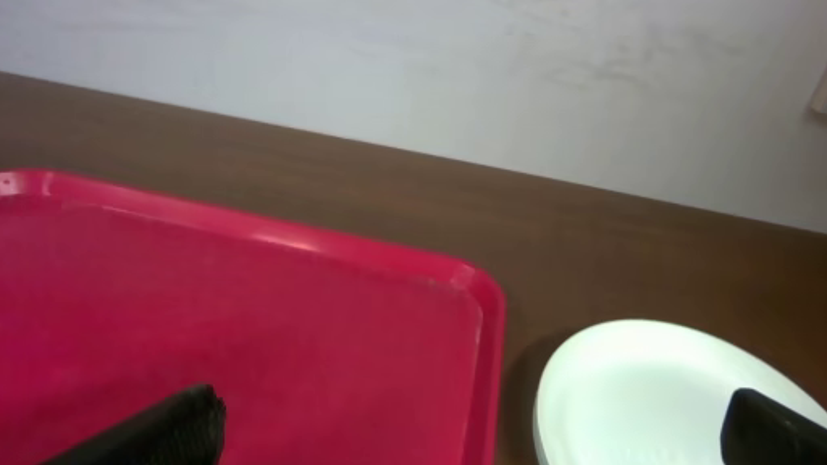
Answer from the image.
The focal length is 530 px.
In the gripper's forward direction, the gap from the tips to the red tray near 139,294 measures 21 cm.
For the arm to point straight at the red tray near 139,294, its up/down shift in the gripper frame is 11 cm down.
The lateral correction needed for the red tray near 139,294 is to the left.
